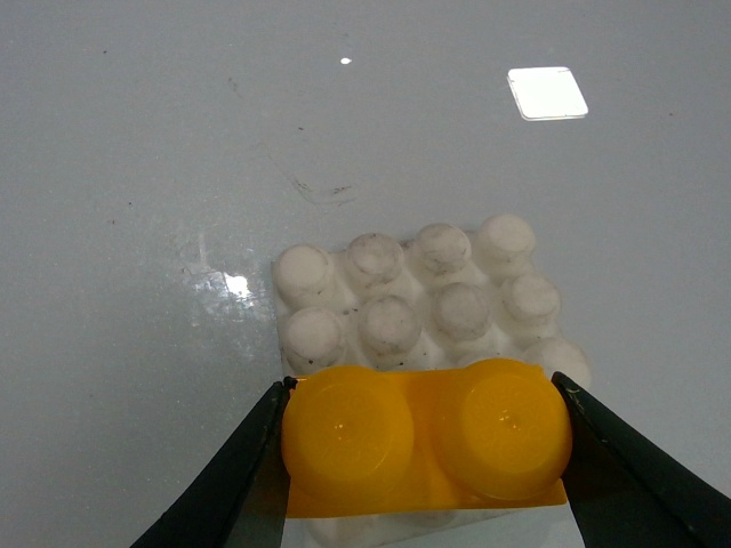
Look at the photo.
Looking through the camera, the yellow block near (425, 438) is about 9.7 cm away.
Along the camera's viewing axis, the point at (275, 330) is 21.7 cm out.
The direct distance between the point at (168, 135) and the yellow block near (425, 438) works out to 25.1 cm.
Between the point at (182, 337) and the point at (438, 183), the one that comes first in depth is the point at (182, 337).
The distance of the point at (438, 183) from the point at (707, 306) is about 15.7 cm.
A straight line from the point at (182, 337) to the point at (222, 119) would be 14.2 cm long.
Out of the point at (707, 306) and the point at (222, 119), closest to the camera is the point at (707, 306).
The image puts the point at (168, 135) at a depth of 27.3 cm.
